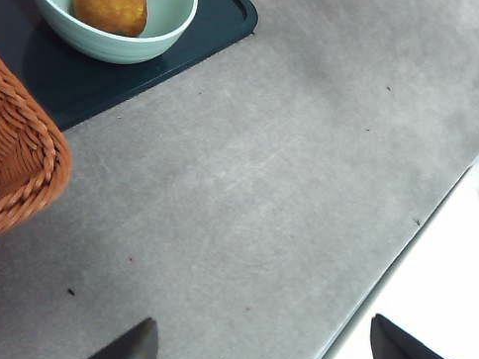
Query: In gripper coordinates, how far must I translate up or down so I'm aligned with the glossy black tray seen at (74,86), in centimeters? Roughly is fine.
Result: Shift 5 centimeters up.
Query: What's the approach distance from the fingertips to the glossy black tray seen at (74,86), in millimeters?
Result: That'd be 249 millimeters.
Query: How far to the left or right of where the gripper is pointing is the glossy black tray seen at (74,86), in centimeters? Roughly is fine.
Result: Something like 14 centimeters left.
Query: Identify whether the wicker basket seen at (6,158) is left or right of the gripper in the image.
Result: My answer: left.
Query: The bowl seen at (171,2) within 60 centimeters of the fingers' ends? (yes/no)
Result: Yes.
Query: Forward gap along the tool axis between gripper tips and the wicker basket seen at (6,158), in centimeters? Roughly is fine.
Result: Looks like 16 centimeters.
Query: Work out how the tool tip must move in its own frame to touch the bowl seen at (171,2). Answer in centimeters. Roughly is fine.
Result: You'd move 8 centimeters left, 11 centimeters up and 30 centimeters forward.
